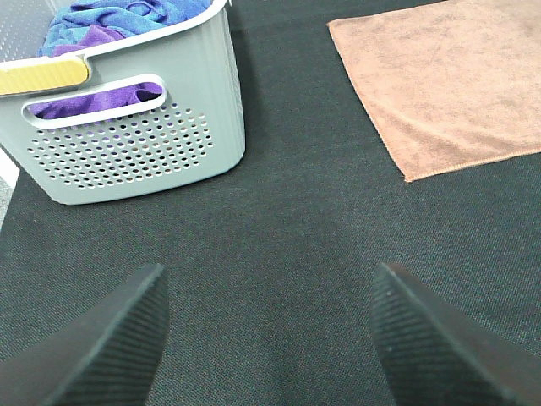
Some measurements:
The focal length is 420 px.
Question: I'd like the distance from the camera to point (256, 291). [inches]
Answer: 14.9 inches

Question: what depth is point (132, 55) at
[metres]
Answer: 0.320 metres

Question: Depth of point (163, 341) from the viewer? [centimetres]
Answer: 11.8 centimetres

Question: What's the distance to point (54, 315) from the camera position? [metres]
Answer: 0.385 metres

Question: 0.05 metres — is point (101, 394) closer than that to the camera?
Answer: no

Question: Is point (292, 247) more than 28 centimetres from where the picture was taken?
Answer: yes

